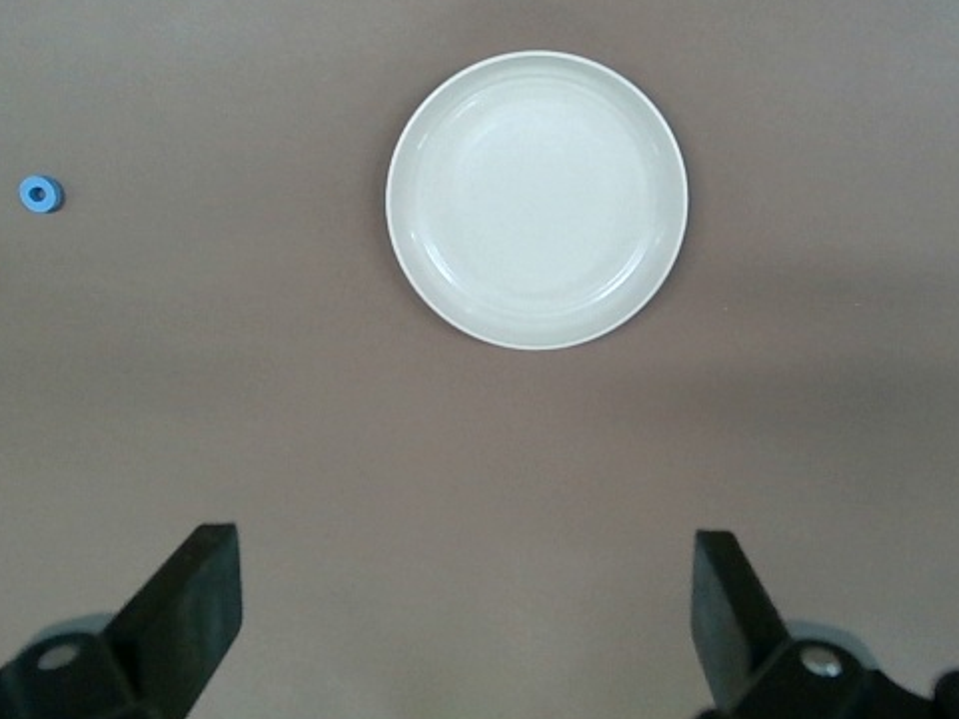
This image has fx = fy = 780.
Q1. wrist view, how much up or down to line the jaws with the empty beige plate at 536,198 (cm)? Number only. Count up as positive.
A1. +6.2

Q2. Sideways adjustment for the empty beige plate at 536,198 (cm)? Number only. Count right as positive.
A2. +2.2

